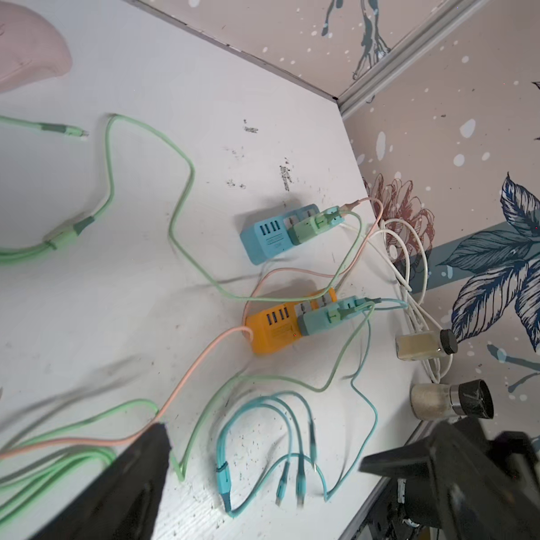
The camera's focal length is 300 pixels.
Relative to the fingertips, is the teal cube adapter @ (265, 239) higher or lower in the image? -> higher
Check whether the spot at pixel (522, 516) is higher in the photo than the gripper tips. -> no
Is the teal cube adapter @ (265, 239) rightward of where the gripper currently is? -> no
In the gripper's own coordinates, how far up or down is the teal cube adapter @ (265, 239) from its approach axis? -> 7 cm down
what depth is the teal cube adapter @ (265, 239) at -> approximately 41 cm
